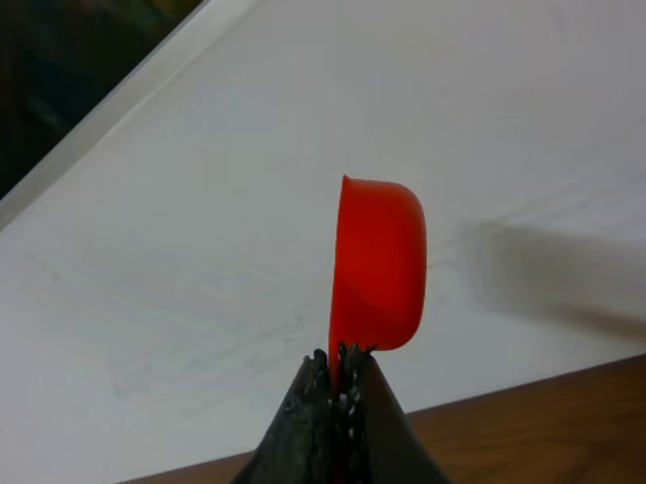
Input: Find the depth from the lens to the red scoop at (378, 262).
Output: 10.6 cm.
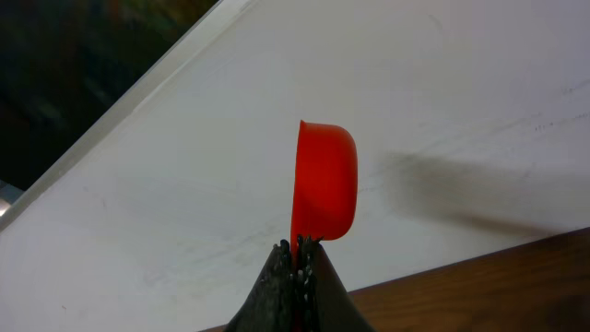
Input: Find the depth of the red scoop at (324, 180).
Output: 10.6 cm.
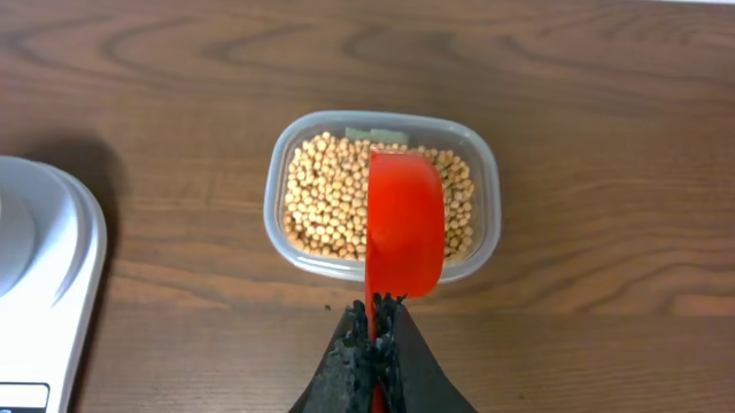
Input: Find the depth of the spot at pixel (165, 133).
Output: 34.0 cm.
